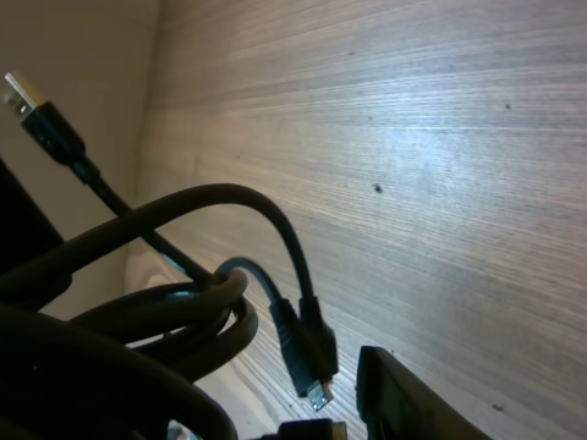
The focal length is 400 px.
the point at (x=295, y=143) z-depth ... 46.0 centimeters.
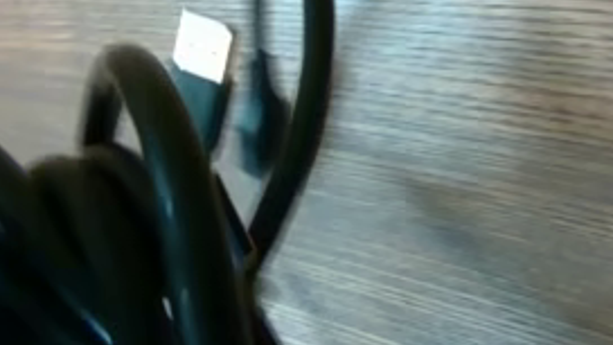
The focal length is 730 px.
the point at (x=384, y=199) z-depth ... 24.7 centimeters.
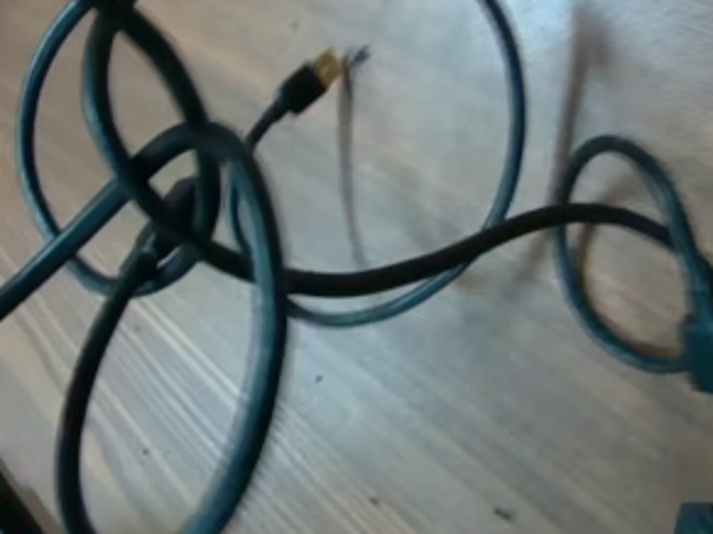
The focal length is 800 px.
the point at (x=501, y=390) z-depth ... 30.5 centimeters.
